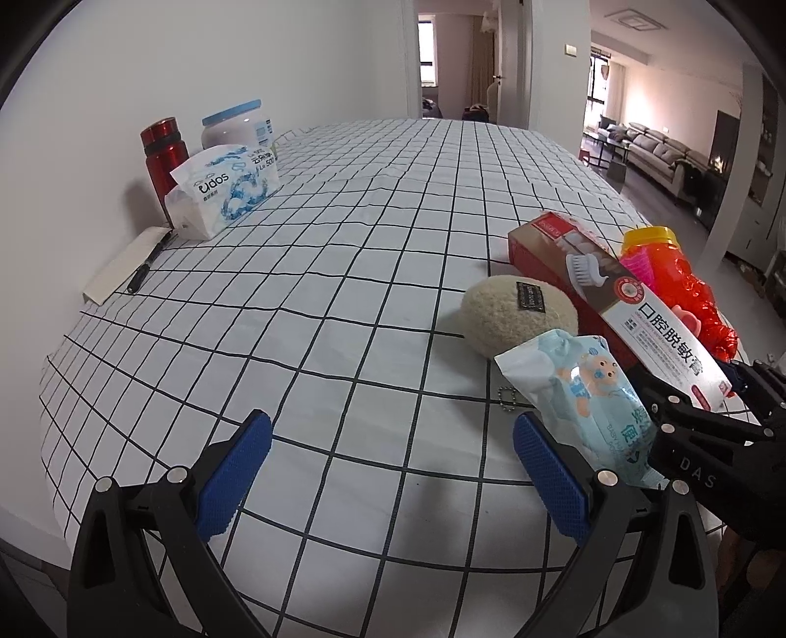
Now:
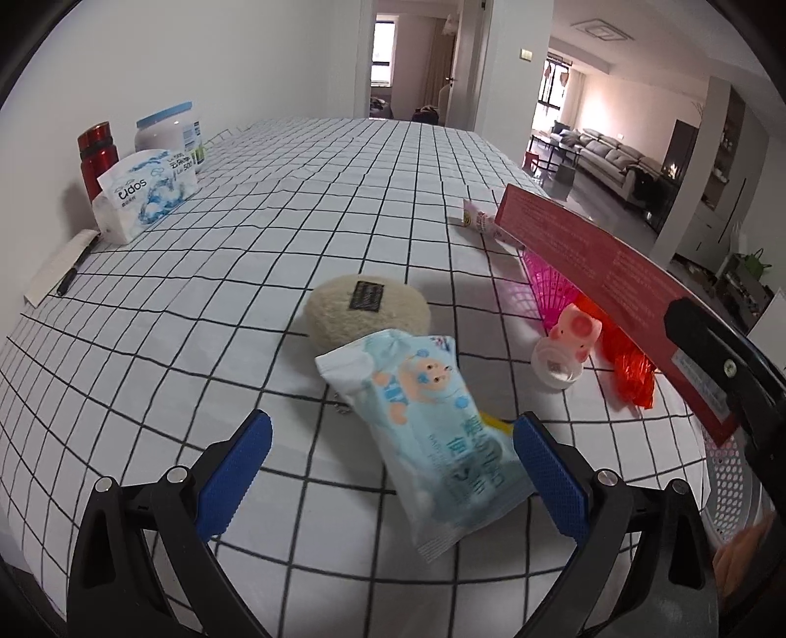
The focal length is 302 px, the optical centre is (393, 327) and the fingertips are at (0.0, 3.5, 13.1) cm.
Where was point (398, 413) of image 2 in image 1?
[583, 407]
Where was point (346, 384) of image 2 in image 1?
[531, 381]
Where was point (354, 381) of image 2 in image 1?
[540, 378]
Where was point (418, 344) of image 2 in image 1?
[587, 343]
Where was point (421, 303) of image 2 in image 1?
[569, 304]
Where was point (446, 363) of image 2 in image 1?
[611, 360]
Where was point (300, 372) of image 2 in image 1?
[459, 373]
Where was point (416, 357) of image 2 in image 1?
[589, 354]
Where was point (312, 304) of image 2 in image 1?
[476, 303]
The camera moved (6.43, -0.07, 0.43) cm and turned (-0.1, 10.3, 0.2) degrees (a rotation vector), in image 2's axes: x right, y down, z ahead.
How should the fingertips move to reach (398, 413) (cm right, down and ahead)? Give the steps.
Same point in image 1: (583, 407)
Lens distortion: too large to triangulate
Depth by eye ≈ 12.7 cm
Right of the camera = (x - centre x) × depth / focal length = (398 - 393) × 12.7 / 302 = 0.2 cm
Down from the camera = (y - centre y) × depth / focal length = (413 - 327) × 12.7 / 302 = 3.6 cm
Offset = (right, down, depth) - fingertips = (0.2, 3.6, 12.7) - (0.0, 3.5, 13.1) = (0.2, 0.1, -0.4) cm
Between the fingers? yes
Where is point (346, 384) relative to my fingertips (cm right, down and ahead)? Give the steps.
Same point in image 1: (531, 381)
Lens distortion: too large to triangulate
Depth by eye ≈ 14.1 cm
Right of the camera = (x - centre x) × depth / focal length = (346 - 393) × 14.1 / 302 = -2.2 cm
Down from the camera = (y - centre y) × depth / focal length = (384 - 327) × 14.1 / 302 = 2.7 cm
Offset = (right, down, depth) - fingertips = (-2.2, 2.7, 14.1) - (0.0, 3.5, 13.1) = (-2.2, -0.8, 1.0) cm
Between the fingers? maybe
